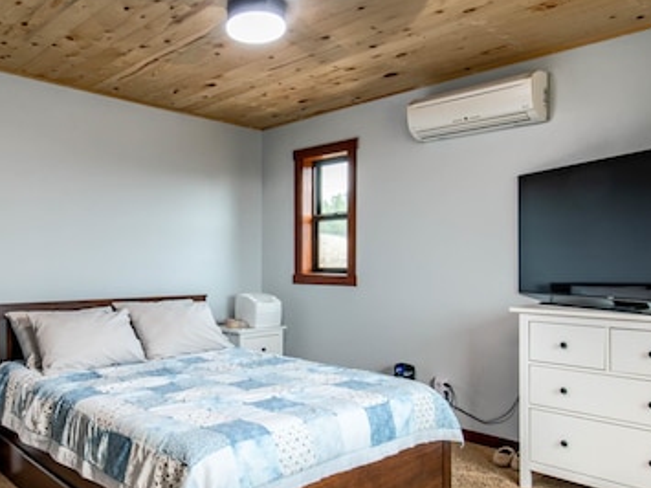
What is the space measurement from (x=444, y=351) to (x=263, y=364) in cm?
135

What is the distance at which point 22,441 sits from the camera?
2680mm

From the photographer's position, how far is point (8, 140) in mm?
3520

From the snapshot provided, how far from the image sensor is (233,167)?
506 cm

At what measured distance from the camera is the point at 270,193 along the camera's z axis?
17.2 feet

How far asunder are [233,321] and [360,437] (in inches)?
92.9

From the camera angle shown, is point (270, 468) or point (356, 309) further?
point (356, 309)

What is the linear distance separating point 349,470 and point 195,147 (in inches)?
124

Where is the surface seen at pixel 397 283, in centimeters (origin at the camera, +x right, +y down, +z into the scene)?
(50, 30, 436)

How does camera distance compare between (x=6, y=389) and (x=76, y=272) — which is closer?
(x=6, y=389)

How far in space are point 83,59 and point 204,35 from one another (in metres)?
0.85

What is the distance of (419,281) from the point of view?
4244mm

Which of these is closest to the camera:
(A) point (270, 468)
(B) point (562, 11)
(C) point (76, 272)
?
(A) point (270, 468)

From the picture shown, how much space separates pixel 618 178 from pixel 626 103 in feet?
1.90

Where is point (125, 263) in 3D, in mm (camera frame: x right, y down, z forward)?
(-1500, 143, 4162)

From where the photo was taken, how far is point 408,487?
272 centimetres

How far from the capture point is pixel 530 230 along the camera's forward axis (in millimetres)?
3492

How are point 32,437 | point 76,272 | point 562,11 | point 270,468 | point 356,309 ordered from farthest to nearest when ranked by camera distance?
point 356,309
point 76,272
point 562,11
point 32,437
point 270,468

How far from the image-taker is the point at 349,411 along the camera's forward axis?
2.48m

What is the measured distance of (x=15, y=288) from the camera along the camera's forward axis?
351cm

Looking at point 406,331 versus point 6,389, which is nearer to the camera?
point 6,389

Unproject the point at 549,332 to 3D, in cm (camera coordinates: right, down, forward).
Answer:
(111, 46, 314)

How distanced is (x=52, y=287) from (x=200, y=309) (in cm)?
103
